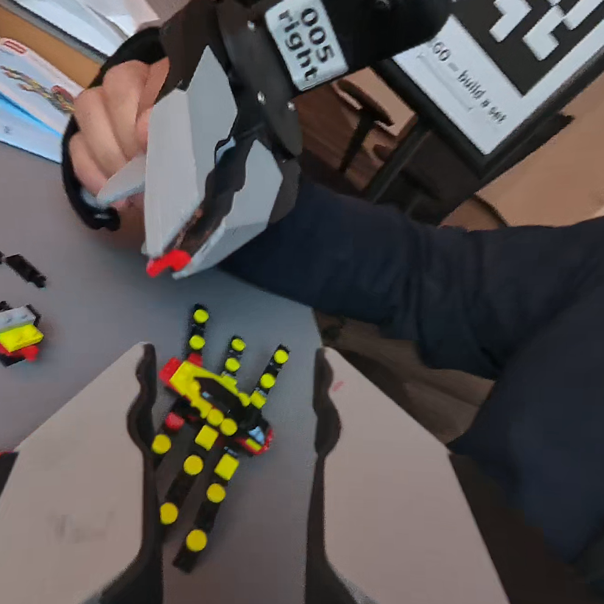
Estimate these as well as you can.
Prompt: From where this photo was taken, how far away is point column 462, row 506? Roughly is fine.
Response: 8 centimetres.

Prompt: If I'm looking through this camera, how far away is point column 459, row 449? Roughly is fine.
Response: 36 centimetres.

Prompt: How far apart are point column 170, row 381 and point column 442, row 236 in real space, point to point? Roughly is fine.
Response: 30 centimetres.

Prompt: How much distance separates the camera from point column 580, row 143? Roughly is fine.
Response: 489 centimetres.

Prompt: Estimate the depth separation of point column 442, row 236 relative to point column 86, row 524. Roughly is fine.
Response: 39 centimetres.

